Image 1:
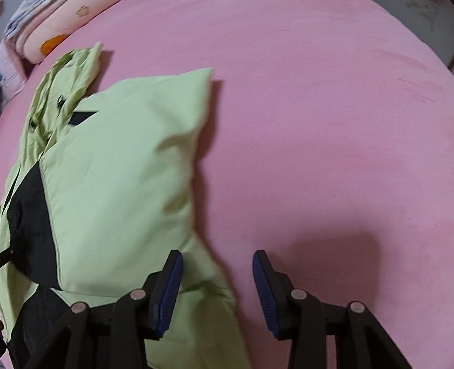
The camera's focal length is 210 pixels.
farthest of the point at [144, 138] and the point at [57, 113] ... the point at [57, 113]
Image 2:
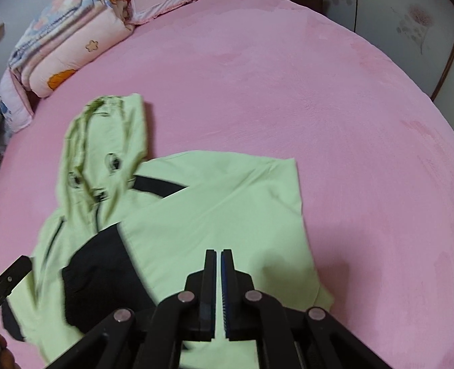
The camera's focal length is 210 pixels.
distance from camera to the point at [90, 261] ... 10 in
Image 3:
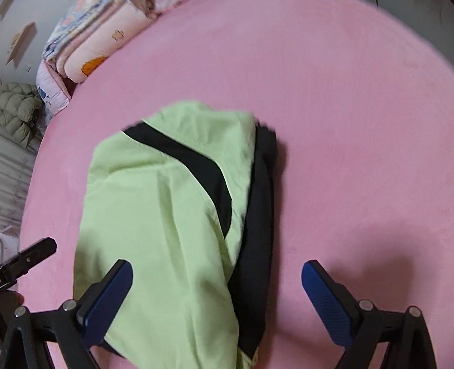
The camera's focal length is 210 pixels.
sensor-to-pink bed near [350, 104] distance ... 9 in
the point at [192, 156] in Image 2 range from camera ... 11 in
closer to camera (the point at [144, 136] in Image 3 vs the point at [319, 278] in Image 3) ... the point at [319, 278] in Image 3
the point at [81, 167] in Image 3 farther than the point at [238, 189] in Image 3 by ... 11 in
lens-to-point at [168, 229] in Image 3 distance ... 8 in
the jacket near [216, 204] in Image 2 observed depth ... 10 in
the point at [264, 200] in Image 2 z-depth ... 9 in
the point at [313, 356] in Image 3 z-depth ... 5 in
